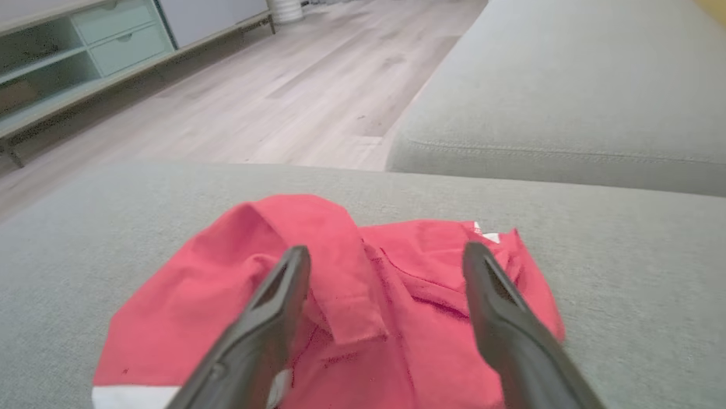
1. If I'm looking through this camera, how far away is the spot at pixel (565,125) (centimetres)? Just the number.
48.2
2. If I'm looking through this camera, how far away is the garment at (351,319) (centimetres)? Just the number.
15.7
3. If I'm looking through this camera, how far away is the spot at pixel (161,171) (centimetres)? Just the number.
52.2
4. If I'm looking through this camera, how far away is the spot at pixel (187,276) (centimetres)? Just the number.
18.6
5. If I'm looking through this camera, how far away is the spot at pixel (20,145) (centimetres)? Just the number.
188.8
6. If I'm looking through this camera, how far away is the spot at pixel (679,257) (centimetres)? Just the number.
25.0
